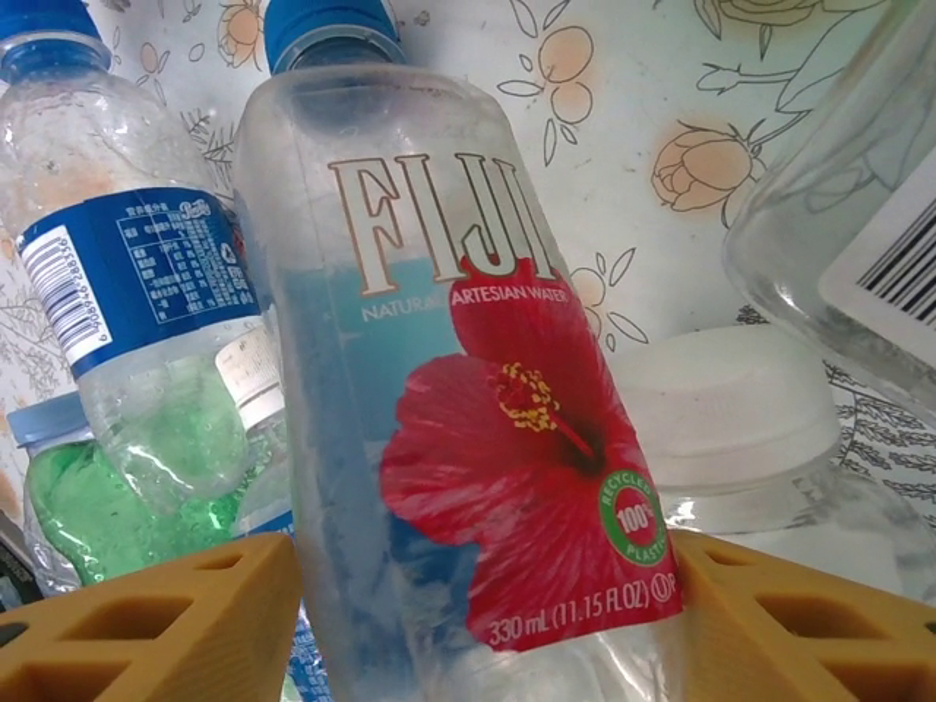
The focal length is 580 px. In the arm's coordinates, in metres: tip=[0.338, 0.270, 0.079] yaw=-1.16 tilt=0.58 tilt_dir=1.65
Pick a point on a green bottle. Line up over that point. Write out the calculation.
Green bottle: at (92, 515)
Where the gripper would land: (473, 559)
Offset right in the image ≈ -0.160 m
Offset up in the image ≈ -0.048 m, after correcting for the viewing angle (in raw pixels, the point is above the landing spot)
Image right, in the arm's axes = (cos(yaw), sin(yaw)) = (cos(-1.16), sin(-1.16)) = (0.399, -0.917)
Image up, in the arm's axes = (-sin(yaw), cos(yaw)) = (0.917, 0.399)
Move = offset right · image right + offset up · image up = -0.160 · (0.399, -0.917) + (-0.048) · (0.917, 0.399) = (-0.108, 0.128) m
New position = tip + move = (0.338, 0.270) + (-0.108, 0.128) = (0.230, 0.398) m
Length of the move = √((-0.108)² + 0.128²) = 0.167 m
Lined up before the move (within 0.02 m)? 0.167 ≥ 0.02, so no
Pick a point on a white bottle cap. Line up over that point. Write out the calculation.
White bottle cap: at (244, 361)
Where the gripper would land: (473, 559)
Offset right in the image ≈ -0.075 m
Offset up in the image ≈ 0.018 m
Image right, in the arm's axes = (cos(yaw), sin(yaw)) = (cos(-1.16), sin(-1.16)) = (0.399, -0.917)
Image up, in the arm's axes = (-sin(yaw), cos(yaw)) = (0.917, 0.399)
Move = offset right · image right + offset up · image up = -0.075 · (0.399, -0.917) + 0.018 · (0.917, 0.399) = (-0.013, 0.076) m
New position = tip + move = (0.338, 0.270) + (-0.013, 0.076) = (0.325, 0.346) m
Length of the move = √((-0.013)² + 0.076²) = 0.077 m
Lined up before the move (within 0.02 m)? 0.077 ≥ 0.02, so no
